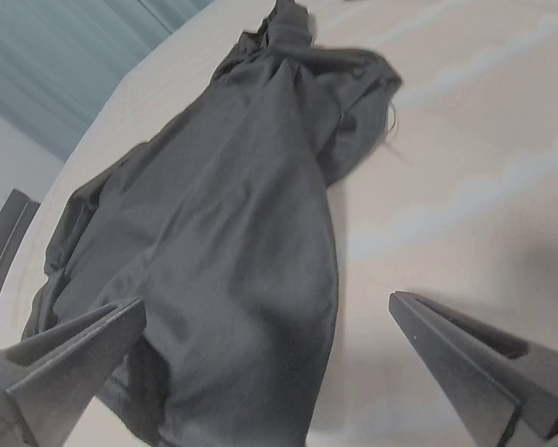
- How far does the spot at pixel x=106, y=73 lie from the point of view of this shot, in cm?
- approximately 133.3cm
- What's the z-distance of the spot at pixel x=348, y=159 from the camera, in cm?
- approximately 14.1cm
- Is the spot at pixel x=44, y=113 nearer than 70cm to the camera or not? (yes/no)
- no
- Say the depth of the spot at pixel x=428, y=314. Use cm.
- approximately 7.9cm
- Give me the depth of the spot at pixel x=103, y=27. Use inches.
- approximately 42.2in
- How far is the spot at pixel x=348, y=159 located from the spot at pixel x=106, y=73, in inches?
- approximately 73.9in
